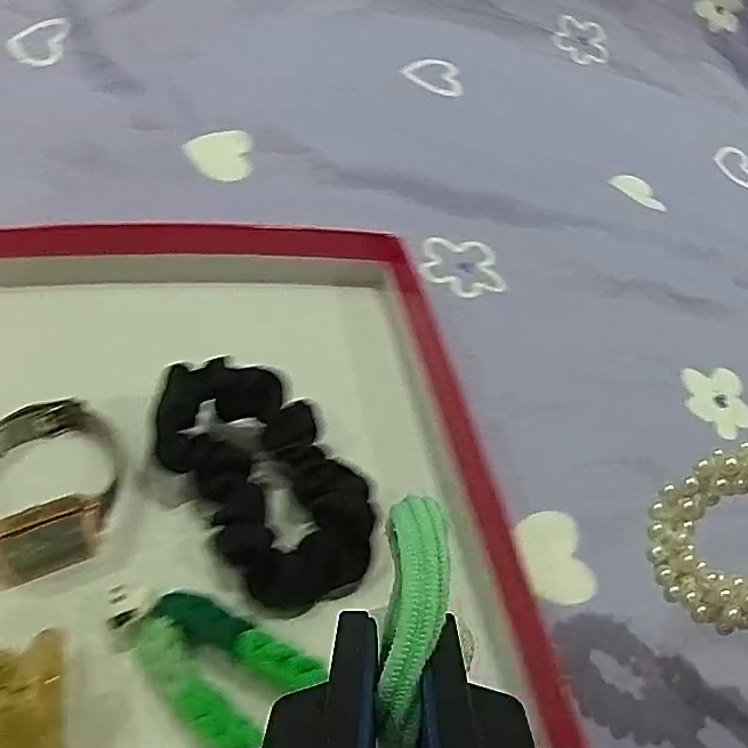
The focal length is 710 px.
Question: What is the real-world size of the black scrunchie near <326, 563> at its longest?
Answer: roughly 3.6 in

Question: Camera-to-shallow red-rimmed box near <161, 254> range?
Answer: roughly 10.8 in

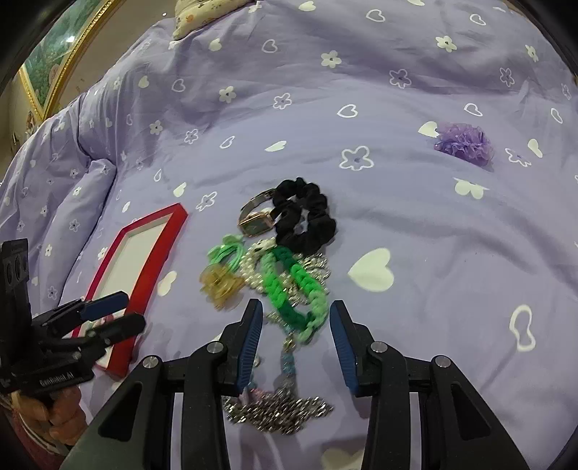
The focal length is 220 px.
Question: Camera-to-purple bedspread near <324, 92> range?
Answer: roughly 14.1 in

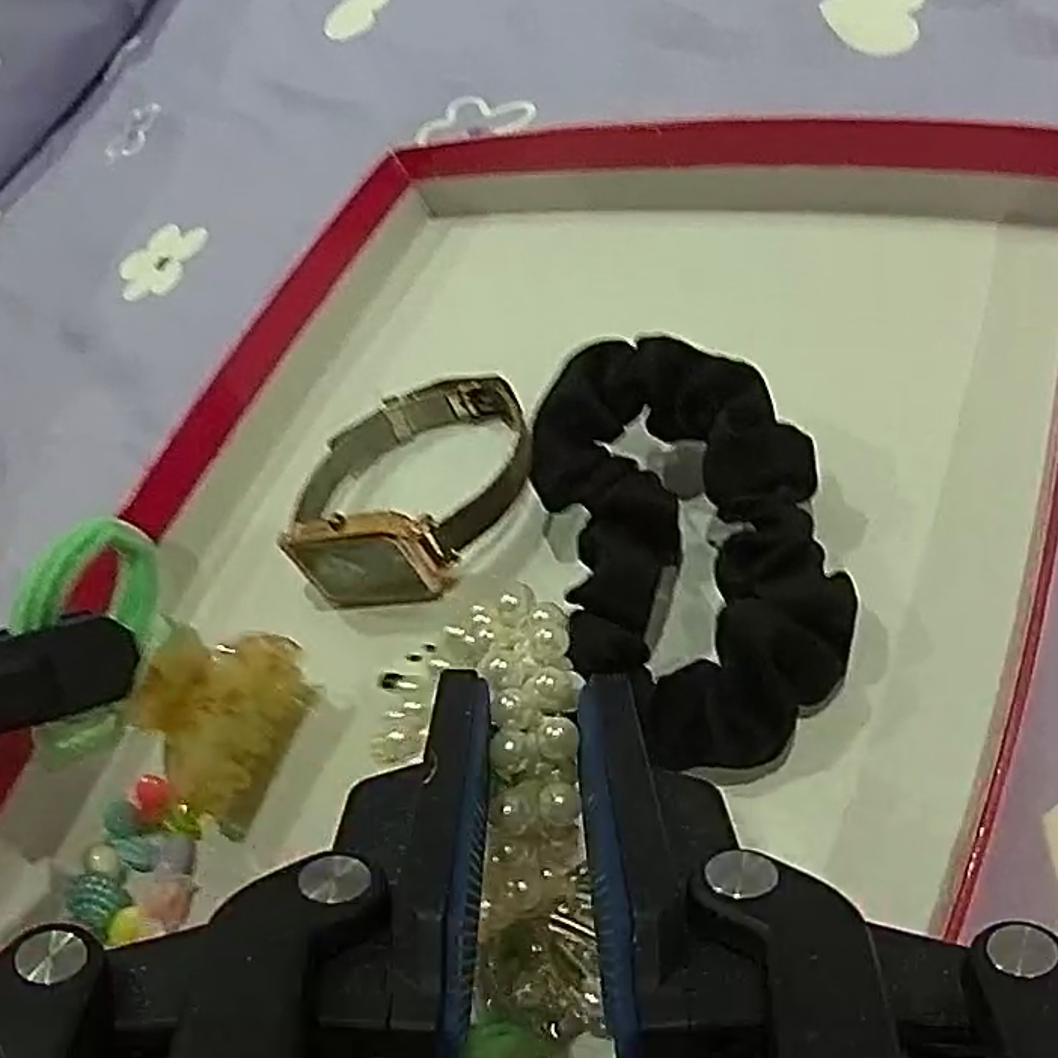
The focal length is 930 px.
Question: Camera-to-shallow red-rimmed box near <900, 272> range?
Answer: roughly 8.2 in

